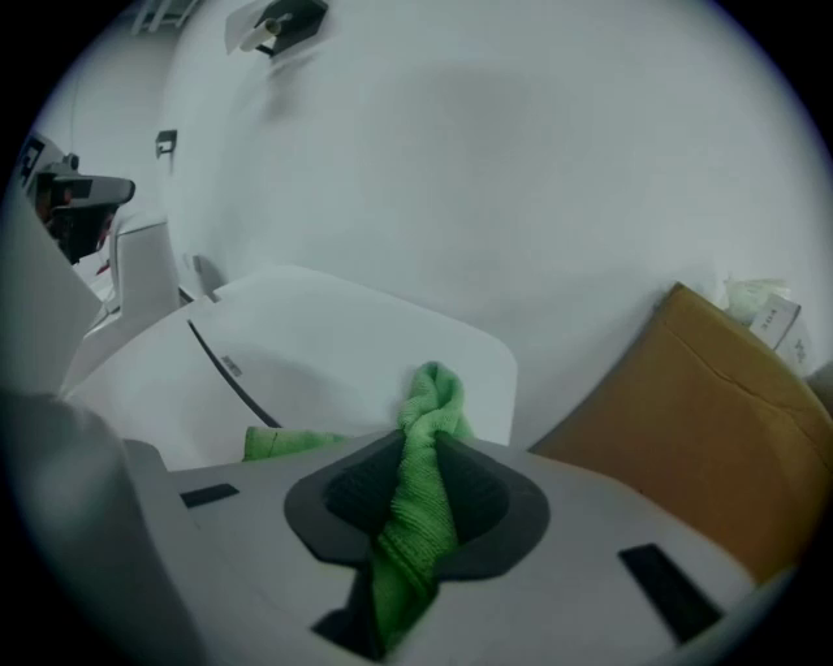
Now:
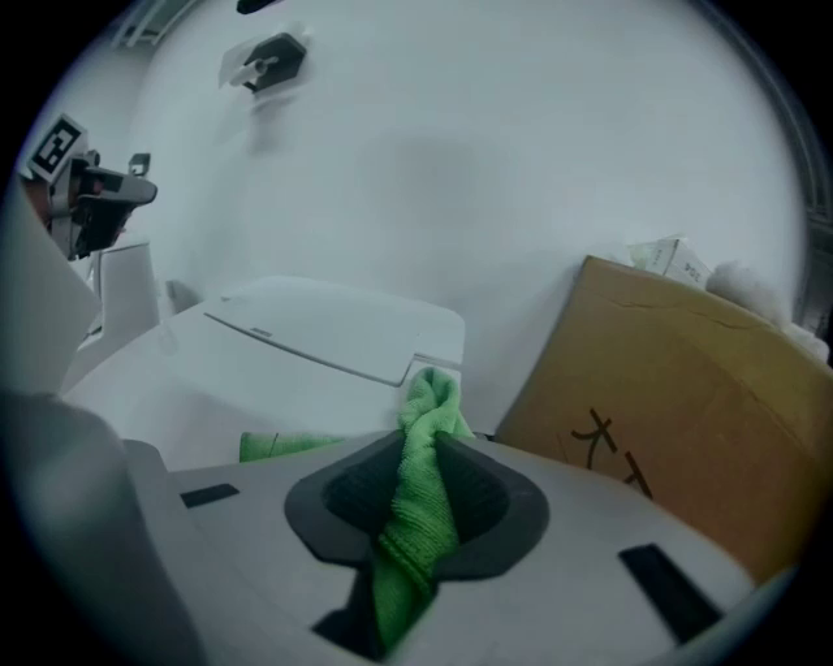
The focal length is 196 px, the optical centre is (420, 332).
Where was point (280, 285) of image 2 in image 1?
[281, 281]
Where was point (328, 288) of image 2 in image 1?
[337, 288]
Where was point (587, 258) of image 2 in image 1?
[676, 286]
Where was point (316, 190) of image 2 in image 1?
[335, 160]
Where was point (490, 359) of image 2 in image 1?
[530, 386]
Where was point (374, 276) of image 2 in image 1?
[400, 271]
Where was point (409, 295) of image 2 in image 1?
[442, 300]
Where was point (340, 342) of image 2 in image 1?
[325, 402]
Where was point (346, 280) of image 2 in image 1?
[367, 272]
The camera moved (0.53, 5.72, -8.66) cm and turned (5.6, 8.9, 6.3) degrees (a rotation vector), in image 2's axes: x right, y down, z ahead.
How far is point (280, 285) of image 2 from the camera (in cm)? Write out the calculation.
Match in image 1: (281, 281)
Lens distortion: too large to triangulate
Depth ≈ 30.7 cm
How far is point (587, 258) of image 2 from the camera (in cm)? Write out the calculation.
Match in image 1: (676, 286)
Lens distortion: too large to triangulate
Depth ≈ 31.1 cm
